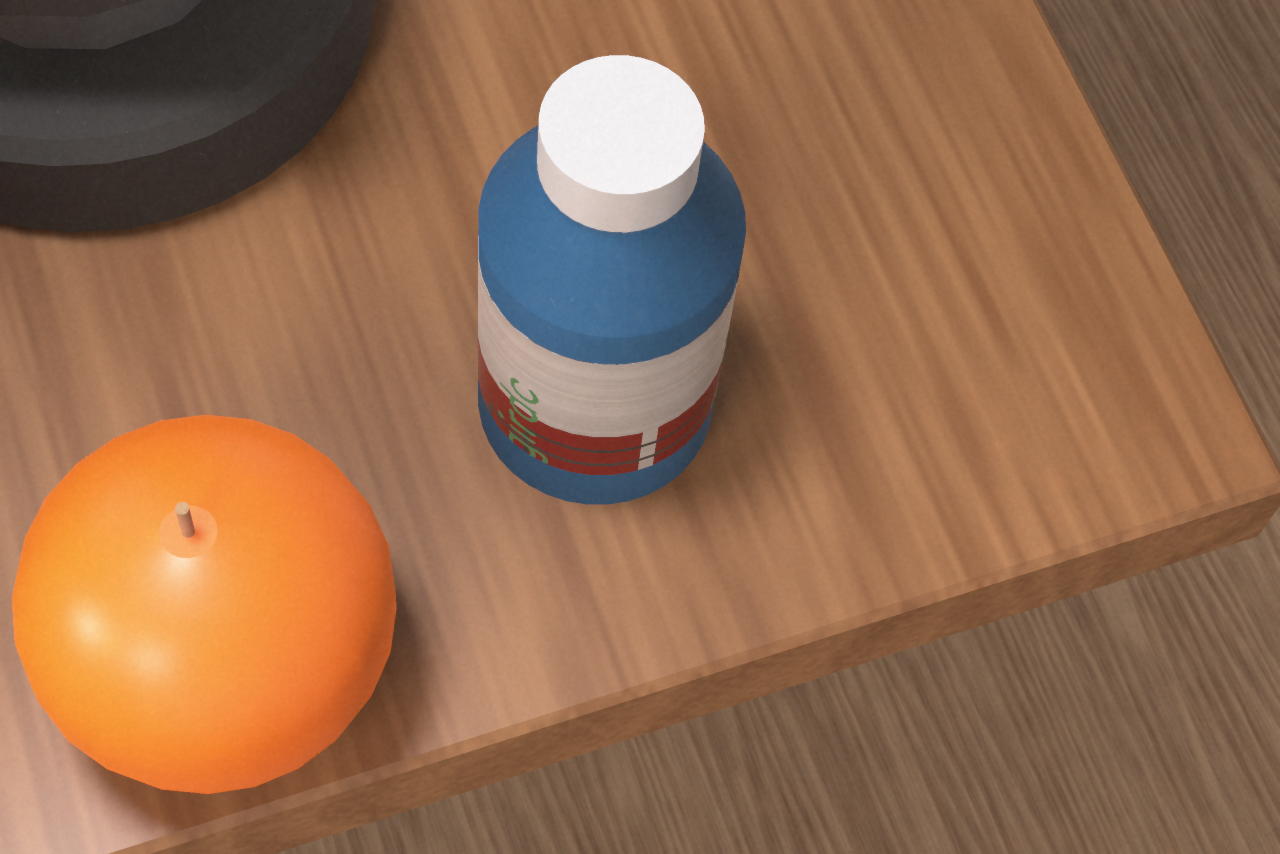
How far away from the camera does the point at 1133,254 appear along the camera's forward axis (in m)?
0.552

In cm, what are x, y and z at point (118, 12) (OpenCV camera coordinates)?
(-11.1, -8.9, 51.0)

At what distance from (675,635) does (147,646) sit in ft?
0.398

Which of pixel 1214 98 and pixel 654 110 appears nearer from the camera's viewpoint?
pixel 654 110

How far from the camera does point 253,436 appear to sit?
453mm

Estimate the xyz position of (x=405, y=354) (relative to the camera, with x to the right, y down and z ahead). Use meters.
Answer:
(-0.052, -0.016, 0.529)

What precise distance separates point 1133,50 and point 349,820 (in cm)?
121.1

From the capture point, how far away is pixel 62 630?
435 millimetres

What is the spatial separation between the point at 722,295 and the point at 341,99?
138mm

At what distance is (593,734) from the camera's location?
0.509 meters

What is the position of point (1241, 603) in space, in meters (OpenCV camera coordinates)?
(0.358, 0.105, 1.421)

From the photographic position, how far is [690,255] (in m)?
0.446

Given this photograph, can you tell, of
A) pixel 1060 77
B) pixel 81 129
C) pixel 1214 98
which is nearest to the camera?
pixel 81 129

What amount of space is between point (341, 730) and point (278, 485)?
0.165 ft

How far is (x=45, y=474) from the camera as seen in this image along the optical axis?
511mm

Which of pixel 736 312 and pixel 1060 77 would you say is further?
pixel 1060 77

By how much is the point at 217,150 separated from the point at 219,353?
44 mm

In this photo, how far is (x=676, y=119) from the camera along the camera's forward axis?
17.00 inches

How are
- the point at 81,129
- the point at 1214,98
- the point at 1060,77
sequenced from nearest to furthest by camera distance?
the point at 81,129 < the point at 1060,77 < the point at 1214,98

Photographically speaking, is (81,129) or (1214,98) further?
(1214,98)

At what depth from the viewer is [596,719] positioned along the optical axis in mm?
501

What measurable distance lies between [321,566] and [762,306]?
0.467 feet

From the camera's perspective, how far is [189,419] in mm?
457
